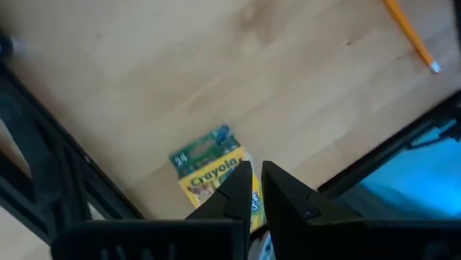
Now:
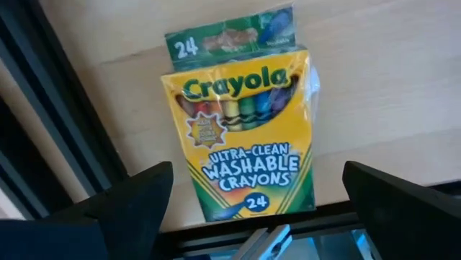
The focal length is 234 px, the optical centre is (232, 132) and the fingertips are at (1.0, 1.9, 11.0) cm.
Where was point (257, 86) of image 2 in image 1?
[225, 169]
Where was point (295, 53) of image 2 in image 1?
[237, 150]
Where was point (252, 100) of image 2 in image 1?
[224, 176]
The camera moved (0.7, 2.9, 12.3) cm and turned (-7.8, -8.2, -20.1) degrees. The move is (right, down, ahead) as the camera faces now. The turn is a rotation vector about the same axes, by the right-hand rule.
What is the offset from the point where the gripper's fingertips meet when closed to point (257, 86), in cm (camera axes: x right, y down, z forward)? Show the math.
In image 1: (225, 169)
Lens distortion: small
With the camera's turn undone = (225, 169) rotated by (7.8, 8.2, 20.1) degrees = (251, 139)
Shift in y = 139 - 86 = 53 px
Pixels from centre = 139 - 132 = 7 px
Depth = (focal length * move down - pixels from centre * move ahead) / shift = (234 * 2.9 - 7 * 12.3) / 53 = (678.6 - 86.1) / 53 = 592.5 / 53 = 11.2 cm
Right of the camera = (x - centre x) * depth / focal length = (257 - 232) * 11.2 / 234 = 1.2 cm
Down from the camera = (y - centre y) * depth / focal length = (86 - 132) * 11.2 / 234 = -2.2 cm
Offset = (right, down, depth) - fingertips = (1.2, -2.2, 11.2) - (1.0, 1.9, 11.0) = (0.2, -4.1, 0.2) cm
Between the fingers? no
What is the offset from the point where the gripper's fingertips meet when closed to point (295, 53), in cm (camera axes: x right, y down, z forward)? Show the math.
In image 1: (237, 150)
Lens distortion: small
With the camera's turn undone = (237, 150) rotated by (7.8, 8.2, 20.1) degrees = (269, 125)
Shift in y = 125 - 53 = 72 px
Pixels from centre = 125 - 132 = -7 px
Depth = (focal length * move down - pixels from centre * move ahead) / shift = (234 * 2.9 - (-7) * 12.3) / 72 = (678.6 - (-86.1)) / 72 = 764.7 / 72 = 10.6 cm
Right of the camera = (x - centre x) * depth / focal length = (295 - 232) * 10.6 / 234 = 2.9 cm
Down from the camera = (y - centre y) * depth / focal length = (53 - 132) * 10.6 / 234 = -3.6 cm
Offset = (right, down, depth) - fingertips = (2.9, -3.6, 10.6) - (1.0, 1.9, 11.0) = (1.9, -5.5, -0.4) cm
Between the fingers? no
